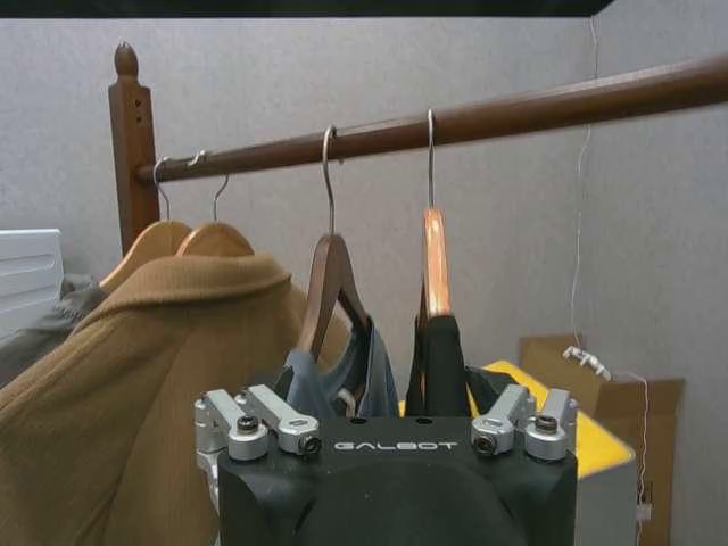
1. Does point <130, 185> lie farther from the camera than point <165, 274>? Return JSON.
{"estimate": true}
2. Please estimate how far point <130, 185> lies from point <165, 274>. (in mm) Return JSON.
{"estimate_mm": 315}
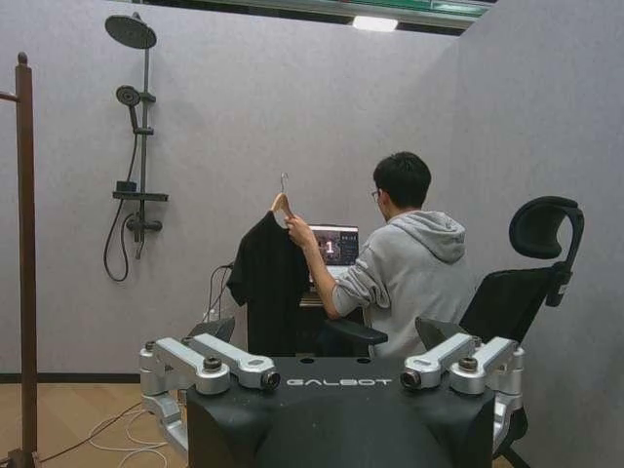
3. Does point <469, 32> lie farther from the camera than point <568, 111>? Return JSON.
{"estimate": true}
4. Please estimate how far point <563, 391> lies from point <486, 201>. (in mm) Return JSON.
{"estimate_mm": 922}
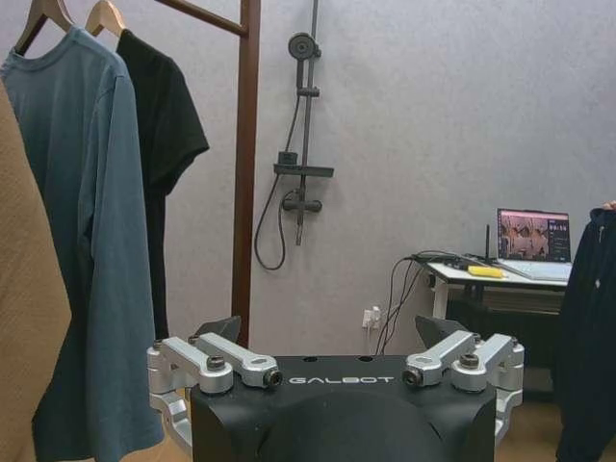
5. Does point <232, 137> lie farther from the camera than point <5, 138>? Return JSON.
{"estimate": true}
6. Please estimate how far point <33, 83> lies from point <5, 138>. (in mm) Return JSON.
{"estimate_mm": 281}
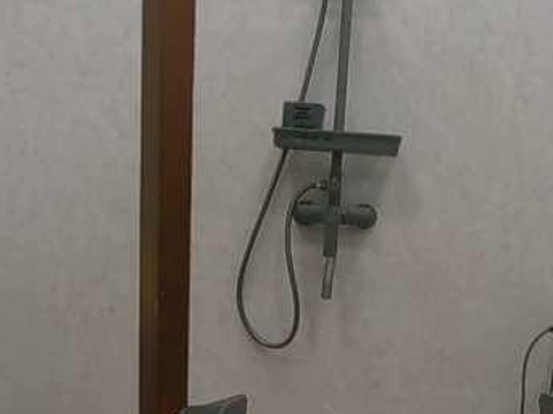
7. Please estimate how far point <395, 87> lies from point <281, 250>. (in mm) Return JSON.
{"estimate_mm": 461}
